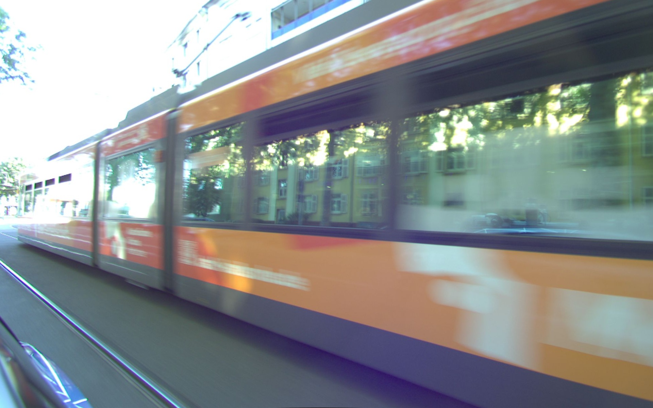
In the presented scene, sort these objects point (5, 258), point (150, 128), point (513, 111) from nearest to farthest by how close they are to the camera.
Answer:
point (513, 111) → point (150, 128) → point (5, 258)

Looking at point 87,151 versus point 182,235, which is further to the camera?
point 87,151

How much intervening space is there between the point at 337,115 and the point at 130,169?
4.42 m

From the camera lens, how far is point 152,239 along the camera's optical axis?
5.23 metres

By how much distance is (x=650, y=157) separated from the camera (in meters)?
1.62

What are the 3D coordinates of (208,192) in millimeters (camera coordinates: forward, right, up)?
(4332, -1443, 122)

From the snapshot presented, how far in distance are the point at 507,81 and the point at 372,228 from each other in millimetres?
3767

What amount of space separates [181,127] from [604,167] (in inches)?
183

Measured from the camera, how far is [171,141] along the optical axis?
4953 millimetres

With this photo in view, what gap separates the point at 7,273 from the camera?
7827 millimetres

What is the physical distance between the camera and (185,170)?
15.0ft

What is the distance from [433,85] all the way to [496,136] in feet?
1.78

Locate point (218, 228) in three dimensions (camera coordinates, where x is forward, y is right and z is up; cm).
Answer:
(401, -122, -30)

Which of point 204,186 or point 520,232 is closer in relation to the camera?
point 520,232

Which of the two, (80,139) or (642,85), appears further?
(80,139)

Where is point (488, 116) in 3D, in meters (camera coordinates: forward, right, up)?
(2.20, 1.08, 0.54)

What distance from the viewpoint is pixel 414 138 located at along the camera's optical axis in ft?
7.92

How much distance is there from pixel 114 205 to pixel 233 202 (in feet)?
13.2

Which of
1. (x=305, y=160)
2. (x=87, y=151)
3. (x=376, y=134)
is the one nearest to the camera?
(x=376, y=134)

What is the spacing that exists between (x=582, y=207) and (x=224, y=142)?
3438 mm

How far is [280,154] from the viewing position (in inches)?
135

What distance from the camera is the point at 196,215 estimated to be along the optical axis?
14.0 ft

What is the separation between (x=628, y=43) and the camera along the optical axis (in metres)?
1.71
